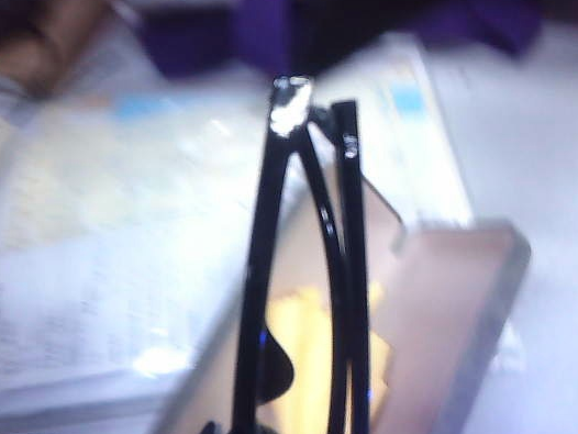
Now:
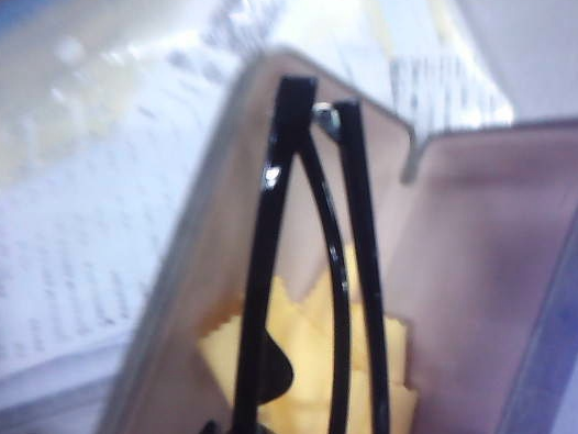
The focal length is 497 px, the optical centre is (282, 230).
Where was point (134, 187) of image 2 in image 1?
[220, 252]
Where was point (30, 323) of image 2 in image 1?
[109, 338]
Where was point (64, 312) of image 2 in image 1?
[141, 334]
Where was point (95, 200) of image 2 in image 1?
[186, 255]
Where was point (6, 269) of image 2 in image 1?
[97, 292]
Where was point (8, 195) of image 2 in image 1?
[112, 236]
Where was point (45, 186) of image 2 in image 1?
[146, 236]
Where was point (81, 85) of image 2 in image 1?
[191, 171]
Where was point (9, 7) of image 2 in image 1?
[139, 102]
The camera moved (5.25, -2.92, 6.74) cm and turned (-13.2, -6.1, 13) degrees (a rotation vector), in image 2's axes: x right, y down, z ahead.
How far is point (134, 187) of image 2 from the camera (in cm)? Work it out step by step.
Same point in image 1: (220, 252)
Lens distortion: small
Corrected for the turn = (220, 252) rotated by (13.2, 6.1, -13) degrees = (266, 145)
Disparity in x = 266 - 134 = 132 px
Pixels from centre = 266 - 282 = -16 px
Depth = (focal length · move right - pixels from centre · move ahead) / disparity = (497 · 5.25 - (-16) · 6.74) / 132 = (2609.25 - (-107.84)) / 132 = 2717.09 / 132 = 20.6 cm
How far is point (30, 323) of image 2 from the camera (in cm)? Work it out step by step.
Same point in image 1: (109, 338)
Lens distortion: small
Corrected for the turn = (109, 338) rotated by (13.2, 6.1, -13) degrees = (185, 249)
Disparity in x = 185 - 30 = 155 px
Pixels from centre = 185 - 282 = -97 px
Depth = (focal length · move right - pixels from centre · move ahead) / disparity = (497 · 5.25 - (-97) · 6.74) / 155 = (2609.25 - (-653.78)) / 155 = 3263.03 / 155 = 21.1 cm
